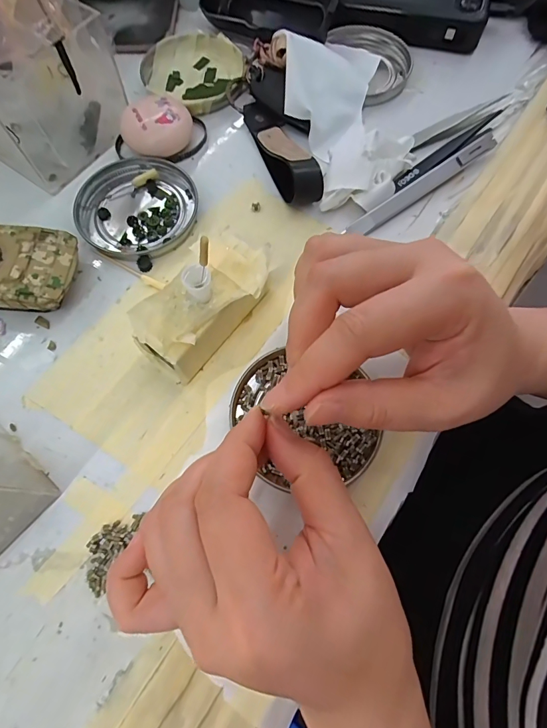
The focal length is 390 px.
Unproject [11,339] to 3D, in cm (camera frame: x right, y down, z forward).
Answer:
(-15.8, -1.5, 23.8)

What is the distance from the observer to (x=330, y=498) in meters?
0.149

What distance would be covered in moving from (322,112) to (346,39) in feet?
0.335

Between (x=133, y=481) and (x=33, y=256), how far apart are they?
0.468 ft

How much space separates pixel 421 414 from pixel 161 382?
14.2 centimetres

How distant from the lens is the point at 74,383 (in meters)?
0.228

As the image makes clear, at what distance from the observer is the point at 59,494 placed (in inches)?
8.01

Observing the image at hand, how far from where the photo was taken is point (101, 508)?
20.3cm

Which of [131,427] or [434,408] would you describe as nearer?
[434,408]

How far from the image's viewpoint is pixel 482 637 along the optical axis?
236 mm

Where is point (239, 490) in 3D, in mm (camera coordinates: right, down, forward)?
(-11, 43, 133)

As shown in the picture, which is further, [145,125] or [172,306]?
[145,125]

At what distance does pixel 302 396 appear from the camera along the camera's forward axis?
0.145 m

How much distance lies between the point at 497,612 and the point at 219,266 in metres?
0.259

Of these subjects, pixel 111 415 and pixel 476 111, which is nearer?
pixel 111 415

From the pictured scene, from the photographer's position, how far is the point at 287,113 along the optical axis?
0.280 metres

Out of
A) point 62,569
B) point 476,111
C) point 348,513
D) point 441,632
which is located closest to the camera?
point 348,513

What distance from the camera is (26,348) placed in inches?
9.26

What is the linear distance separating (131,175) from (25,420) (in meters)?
0.178

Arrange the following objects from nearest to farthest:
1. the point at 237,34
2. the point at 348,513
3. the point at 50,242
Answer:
the point at 348,513 < the point at 50,242 < the point at 237,34

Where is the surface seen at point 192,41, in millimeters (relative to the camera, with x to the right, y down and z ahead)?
(-66, -262, 321)

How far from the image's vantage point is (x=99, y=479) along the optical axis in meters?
0.208

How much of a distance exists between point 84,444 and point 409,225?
242 millimetres
